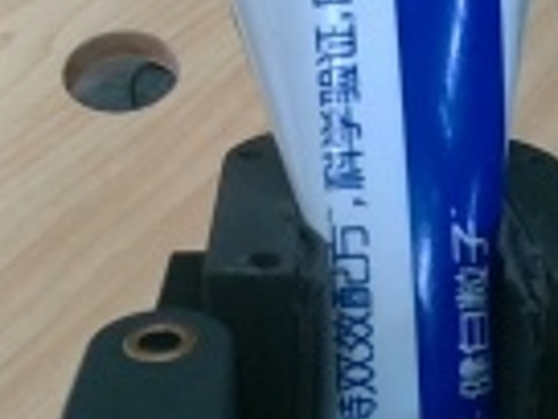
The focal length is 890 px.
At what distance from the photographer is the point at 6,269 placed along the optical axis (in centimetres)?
32.4

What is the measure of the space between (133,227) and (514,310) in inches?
10.31

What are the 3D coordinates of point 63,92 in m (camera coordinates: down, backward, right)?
(-0.048, -0.375, -0.089)

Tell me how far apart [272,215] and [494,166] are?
2.3 cm

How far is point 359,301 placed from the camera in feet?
0.288

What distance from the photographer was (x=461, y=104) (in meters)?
0.088

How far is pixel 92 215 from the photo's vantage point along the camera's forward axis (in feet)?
1.110

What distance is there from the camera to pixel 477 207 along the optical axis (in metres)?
0.089

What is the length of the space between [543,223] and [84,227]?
0.872 ft

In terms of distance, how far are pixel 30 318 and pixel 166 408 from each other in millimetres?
257

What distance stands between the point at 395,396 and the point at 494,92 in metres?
0.032

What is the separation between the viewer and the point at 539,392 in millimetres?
81

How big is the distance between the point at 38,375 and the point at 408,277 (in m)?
0.235

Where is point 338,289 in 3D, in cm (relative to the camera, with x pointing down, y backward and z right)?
(0.8, -8.8, 0.6)

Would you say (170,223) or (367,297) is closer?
(367,297)

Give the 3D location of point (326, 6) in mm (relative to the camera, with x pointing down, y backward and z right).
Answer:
(-20, -86, 5)

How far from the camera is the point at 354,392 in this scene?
88 mm

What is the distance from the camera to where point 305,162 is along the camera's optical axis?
0.089 m

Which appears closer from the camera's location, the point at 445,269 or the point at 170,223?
the point at 445,269

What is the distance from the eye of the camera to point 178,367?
0.073m
